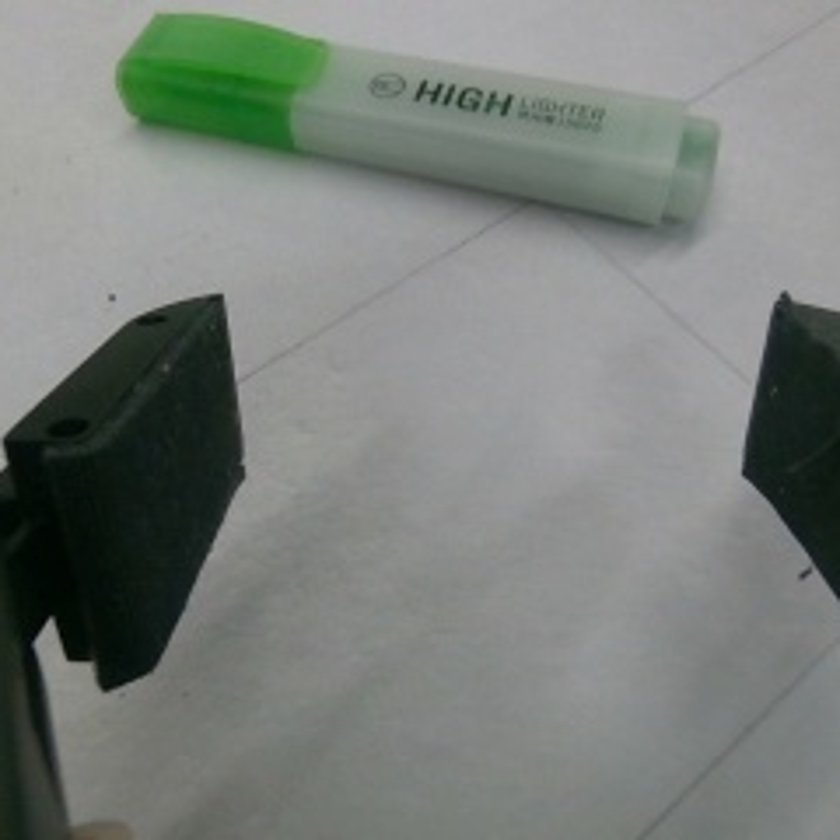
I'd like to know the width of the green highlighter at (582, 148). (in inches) 0.9 inches.
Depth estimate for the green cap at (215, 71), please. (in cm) 15.0 centimeters.
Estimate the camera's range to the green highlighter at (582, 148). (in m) 0.139 meters.
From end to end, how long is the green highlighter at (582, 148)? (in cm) 11.9 centimeters.
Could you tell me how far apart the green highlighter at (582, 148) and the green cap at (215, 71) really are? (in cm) 7.4 centimeters.
